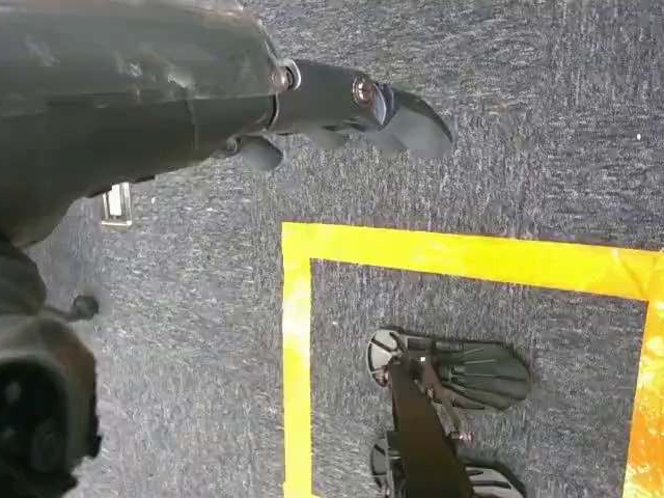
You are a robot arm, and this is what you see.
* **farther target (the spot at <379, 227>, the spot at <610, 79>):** The spot at <379, 227>.
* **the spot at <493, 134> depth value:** 37.2 cm.
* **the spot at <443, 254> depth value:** 40.8 cm.
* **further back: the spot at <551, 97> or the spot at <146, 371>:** The spot at <146, 371>.
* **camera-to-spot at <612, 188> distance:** 33.7 cm.
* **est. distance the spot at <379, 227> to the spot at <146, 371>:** 40.6 cm.
